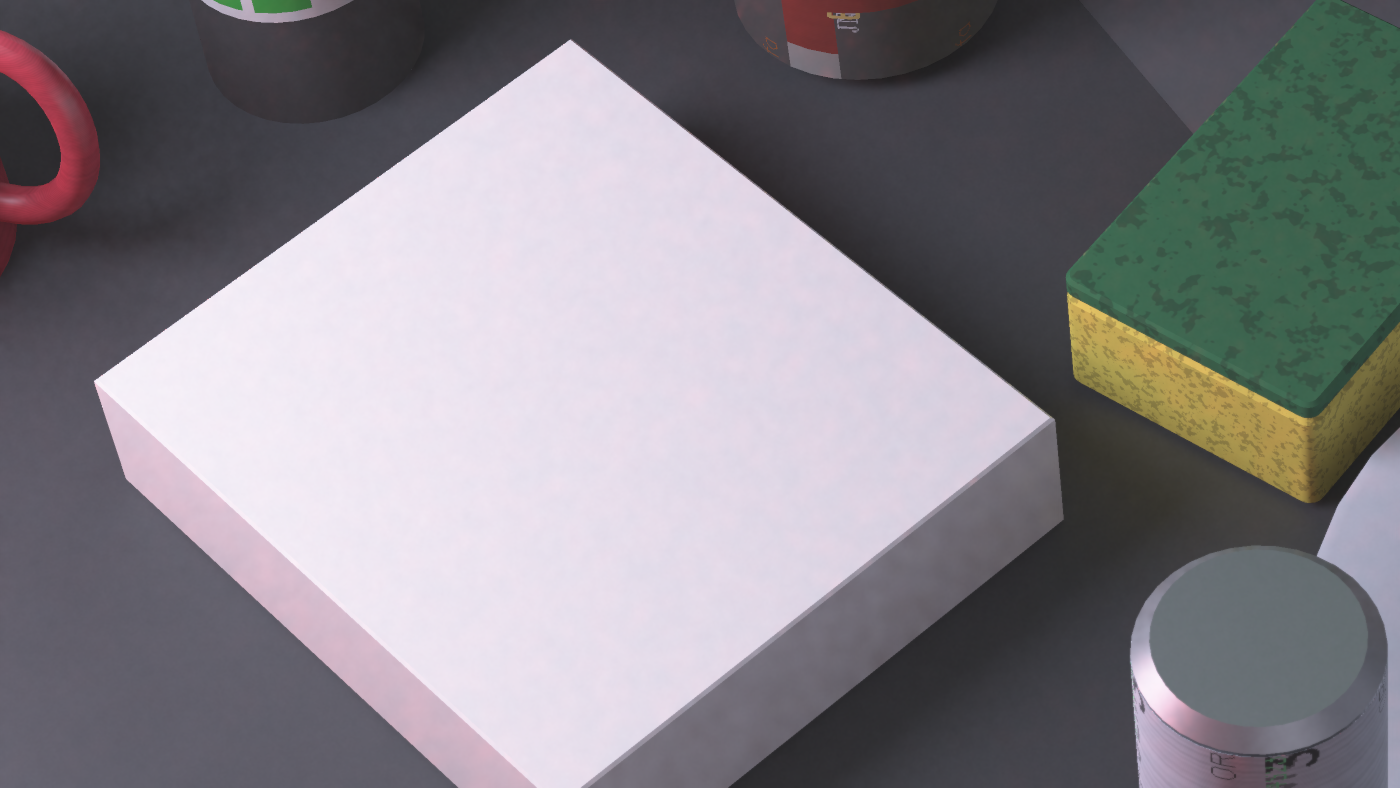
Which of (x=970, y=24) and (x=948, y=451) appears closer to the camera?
(x=948, y=451)

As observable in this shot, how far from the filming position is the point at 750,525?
3.821 ft

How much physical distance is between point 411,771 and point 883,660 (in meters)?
0.12

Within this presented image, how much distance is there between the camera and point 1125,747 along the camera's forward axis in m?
1.16

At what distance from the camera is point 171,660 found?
1210mm

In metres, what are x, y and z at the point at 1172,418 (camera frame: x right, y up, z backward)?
(0.117, -0.006, -1.213)

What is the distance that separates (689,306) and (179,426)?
0.421 ft

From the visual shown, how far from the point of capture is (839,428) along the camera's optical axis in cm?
118.0

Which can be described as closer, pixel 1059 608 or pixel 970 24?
pixel 1059 608

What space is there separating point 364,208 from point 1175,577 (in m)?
0.29

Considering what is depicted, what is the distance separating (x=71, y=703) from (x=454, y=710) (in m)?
0.12

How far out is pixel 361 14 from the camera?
4.243 feet

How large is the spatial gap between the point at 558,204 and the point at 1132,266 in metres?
0.15

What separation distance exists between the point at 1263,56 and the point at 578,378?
0.720ft

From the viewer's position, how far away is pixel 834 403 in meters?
1.19

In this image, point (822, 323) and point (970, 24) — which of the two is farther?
point (970, 24)

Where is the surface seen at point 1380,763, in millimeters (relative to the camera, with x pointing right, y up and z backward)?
(143, -78, -1032)

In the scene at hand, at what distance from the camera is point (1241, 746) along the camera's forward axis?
3.291 ft

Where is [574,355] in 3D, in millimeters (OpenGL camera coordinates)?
(-31, 9, -1203)

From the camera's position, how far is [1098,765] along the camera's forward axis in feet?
3.81

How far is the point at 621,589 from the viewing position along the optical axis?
3.796 ft
